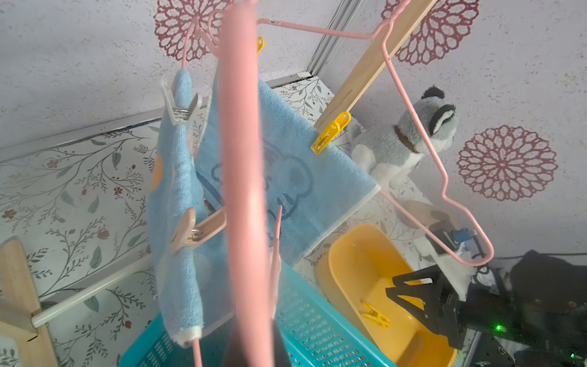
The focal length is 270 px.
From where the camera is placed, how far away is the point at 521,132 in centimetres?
63.7

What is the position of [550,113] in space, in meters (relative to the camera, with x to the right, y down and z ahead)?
(0.507, -0.132, 0.599)

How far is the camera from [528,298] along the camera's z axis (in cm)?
32.9

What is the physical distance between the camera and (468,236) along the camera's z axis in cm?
37.7

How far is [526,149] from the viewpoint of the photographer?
0.64 meters

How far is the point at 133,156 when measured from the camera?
0.45 m

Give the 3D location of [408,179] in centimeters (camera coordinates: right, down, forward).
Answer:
(30.1, -1.0, 75.7)

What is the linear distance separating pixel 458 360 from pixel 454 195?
1.261 ft

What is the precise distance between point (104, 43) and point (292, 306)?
0.47 meters

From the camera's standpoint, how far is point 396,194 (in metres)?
0.70

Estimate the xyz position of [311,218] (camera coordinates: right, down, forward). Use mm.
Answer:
(20, 45, 368)

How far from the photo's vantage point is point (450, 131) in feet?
1.90

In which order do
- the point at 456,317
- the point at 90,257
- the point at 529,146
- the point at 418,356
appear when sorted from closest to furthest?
the point at 90,257 → the point at 456,317 → the point at 418,356 → the point at 529,146

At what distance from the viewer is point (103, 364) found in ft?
1.00

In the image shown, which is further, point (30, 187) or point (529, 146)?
point (529, 146)

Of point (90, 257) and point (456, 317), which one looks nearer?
point (90, 257)

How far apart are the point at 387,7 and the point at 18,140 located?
0.84m

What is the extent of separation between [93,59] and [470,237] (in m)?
0.60

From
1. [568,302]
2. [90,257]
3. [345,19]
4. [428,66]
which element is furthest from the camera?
[345,19]

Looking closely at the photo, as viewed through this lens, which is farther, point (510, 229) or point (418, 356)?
point (510, 229)

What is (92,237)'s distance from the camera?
36.4cm

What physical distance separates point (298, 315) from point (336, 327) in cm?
5.5

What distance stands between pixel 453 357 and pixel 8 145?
784mm
